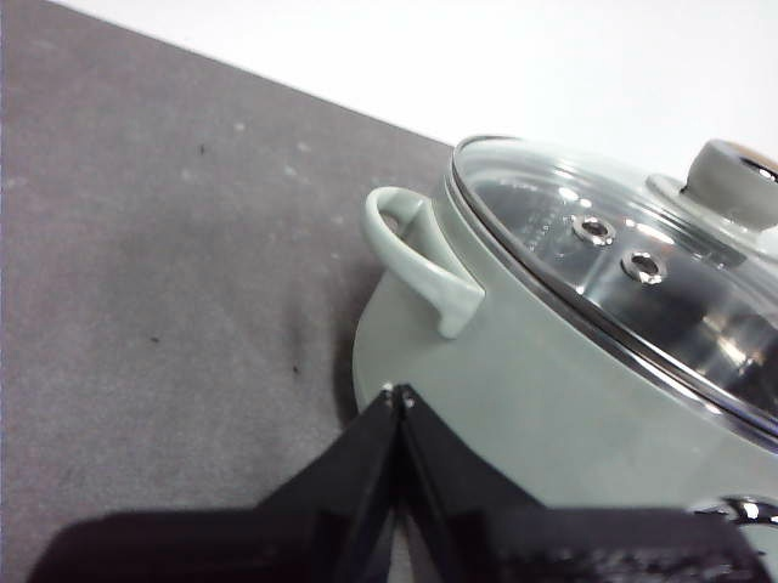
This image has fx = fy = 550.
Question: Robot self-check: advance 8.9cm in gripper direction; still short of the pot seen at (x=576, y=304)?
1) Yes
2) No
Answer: 2)

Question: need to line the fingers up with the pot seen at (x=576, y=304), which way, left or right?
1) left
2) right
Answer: 2)

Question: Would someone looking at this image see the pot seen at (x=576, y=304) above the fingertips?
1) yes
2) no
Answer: 1)

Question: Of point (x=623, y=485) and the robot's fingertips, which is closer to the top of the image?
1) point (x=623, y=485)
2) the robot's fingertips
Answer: 2)

